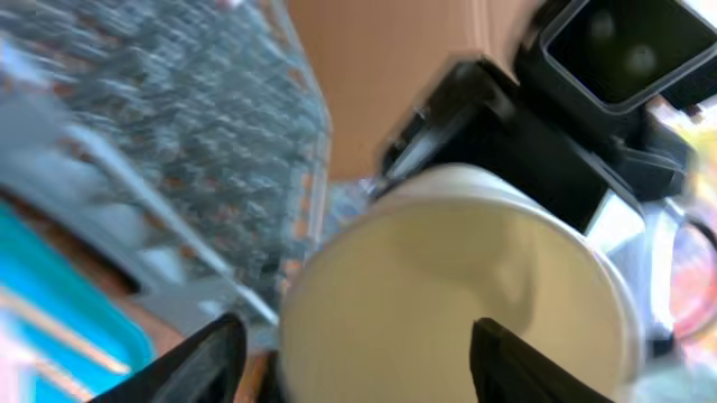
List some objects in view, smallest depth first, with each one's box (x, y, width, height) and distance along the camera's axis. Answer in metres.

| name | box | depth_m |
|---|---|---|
| wooden chopstick | [0, 287, 130, 87] | 0.245 |
| blue tray | [0, 205, 153, 197] | 0.256 |

